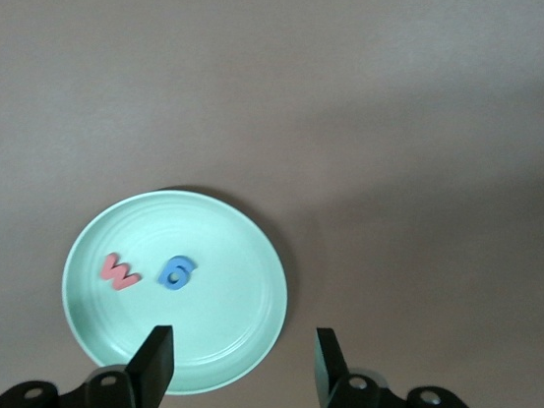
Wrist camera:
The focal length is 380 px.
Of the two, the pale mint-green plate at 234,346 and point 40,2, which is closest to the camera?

Point 40,2.

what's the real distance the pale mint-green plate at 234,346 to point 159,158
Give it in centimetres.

Roughly 19.4 cm.

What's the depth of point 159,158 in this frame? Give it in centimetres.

Roughly 33.8 cm.

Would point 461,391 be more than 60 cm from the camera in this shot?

Nope.

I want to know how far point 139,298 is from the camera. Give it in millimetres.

Roughly 361 mm.

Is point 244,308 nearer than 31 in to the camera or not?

Yep.

